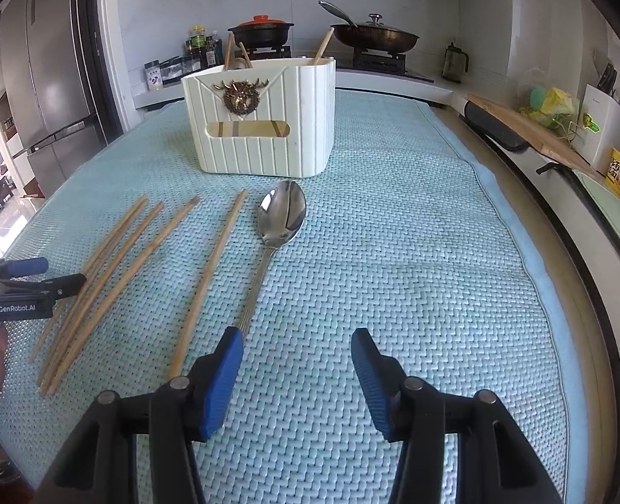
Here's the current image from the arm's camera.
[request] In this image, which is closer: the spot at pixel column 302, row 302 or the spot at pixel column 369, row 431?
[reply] The spot at pixel column 369, row 431.
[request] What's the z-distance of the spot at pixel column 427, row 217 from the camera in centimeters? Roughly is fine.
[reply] About 24 centimetres.
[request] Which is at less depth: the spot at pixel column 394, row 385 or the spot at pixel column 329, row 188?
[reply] The spot at pixel column 394, row 385.
